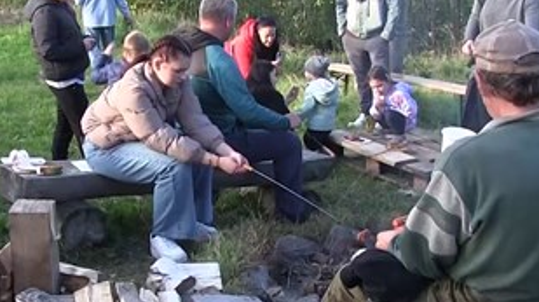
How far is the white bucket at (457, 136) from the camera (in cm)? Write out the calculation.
Edge pixels: (440, 152), (476, 133)
Actual size: about 18.5 cm
Size in the image = sqrt((476 - 440)^2 + (152 - 133)^2) = 41 px
Focal length: about 990 px
Depth = focal length * actual size / size in the image = 990 * 18.5 / 41 = 446.7 cm
